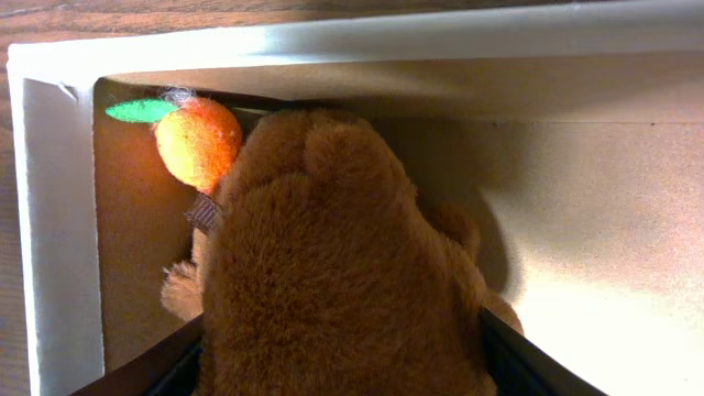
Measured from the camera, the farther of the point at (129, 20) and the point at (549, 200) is the point at (129, 20).
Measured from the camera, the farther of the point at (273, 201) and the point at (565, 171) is the point at (565, 171).
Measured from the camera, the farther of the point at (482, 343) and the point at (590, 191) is the point at (590, 191).
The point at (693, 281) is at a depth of 122 millimeters.
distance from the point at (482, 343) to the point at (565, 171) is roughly 82 millimeters
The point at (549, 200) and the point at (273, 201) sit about 107 millimeters from each other.
